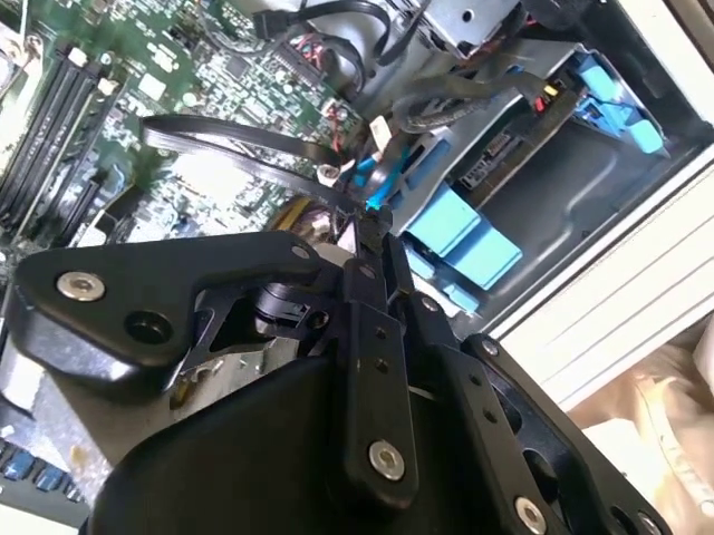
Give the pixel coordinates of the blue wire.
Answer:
(378,187)

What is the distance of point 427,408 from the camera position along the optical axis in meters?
0.09

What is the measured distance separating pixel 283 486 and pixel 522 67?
198 mm

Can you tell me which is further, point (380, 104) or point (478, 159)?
point (380, 104)

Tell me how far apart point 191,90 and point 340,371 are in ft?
0.89

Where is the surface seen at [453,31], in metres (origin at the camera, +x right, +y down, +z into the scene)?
(0.047, -0.114, 0.212)

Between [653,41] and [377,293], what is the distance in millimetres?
136

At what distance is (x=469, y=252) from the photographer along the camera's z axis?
0.21 meters

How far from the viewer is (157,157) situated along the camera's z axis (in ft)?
1.02

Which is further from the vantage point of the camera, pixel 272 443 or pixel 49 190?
pixel 49 190

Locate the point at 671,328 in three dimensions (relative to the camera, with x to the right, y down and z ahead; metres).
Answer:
(0.317, 0.062, 0.439)

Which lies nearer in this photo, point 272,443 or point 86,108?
point 272,443

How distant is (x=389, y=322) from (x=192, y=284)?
0.139 ft

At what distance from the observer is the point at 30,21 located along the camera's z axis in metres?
0.27

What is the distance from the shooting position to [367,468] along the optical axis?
6.2cm

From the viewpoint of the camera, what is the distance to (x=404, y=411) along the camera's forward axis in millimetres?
75

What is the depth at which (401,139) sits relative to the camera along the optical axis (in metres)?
0.21

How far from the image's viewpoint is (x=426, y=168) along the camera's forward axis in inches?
8.67
